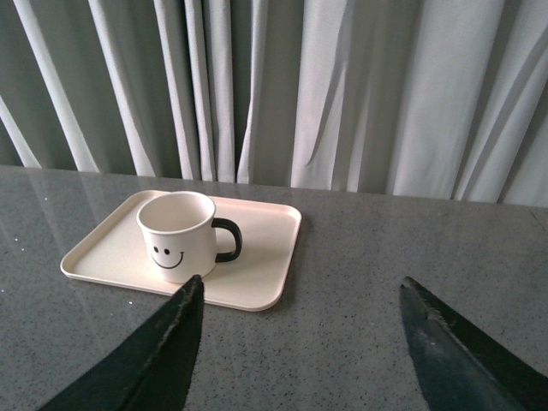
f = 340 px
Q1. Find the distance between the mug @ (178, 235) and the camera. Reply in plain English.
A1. In this image, the depth of the mug @ (178, 235) is roughly 37.9 cm.

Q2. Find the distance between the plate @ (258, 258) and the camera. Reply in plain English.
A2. In this image, the depth of the plate @ (258, 258) is roughly 47.5 cm.

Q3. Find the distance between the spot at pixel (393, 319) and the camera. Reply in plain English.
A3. In this image, the depth of the spot at pixel (393, 319) is roughly 38.4 cm.

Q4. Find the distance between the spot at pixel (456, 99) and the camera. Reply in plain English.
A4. In this image, the depth of the spot at pixel (456, 99) is roughly 48.9 cm.

